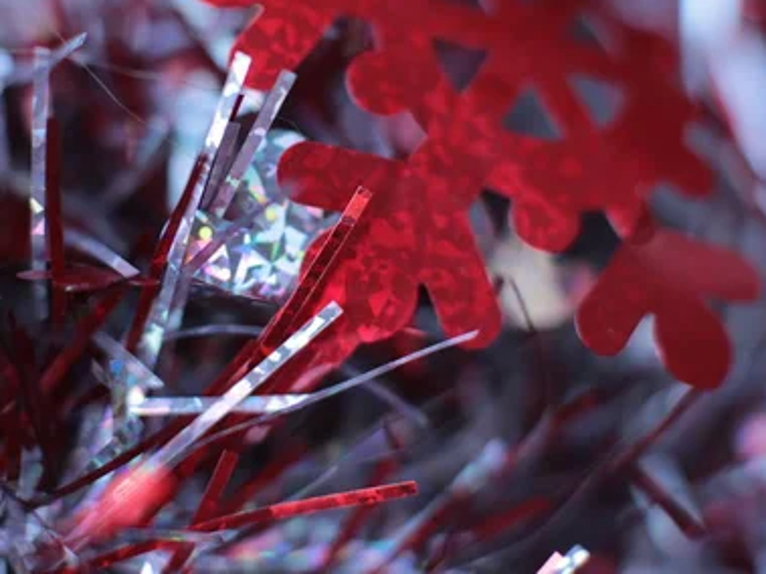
Estimate, in the real 3D scene, the distance from the iridescent foil fragment at (184, 225) to the red glitter snowflake at (475, 122). Answer: 17mm
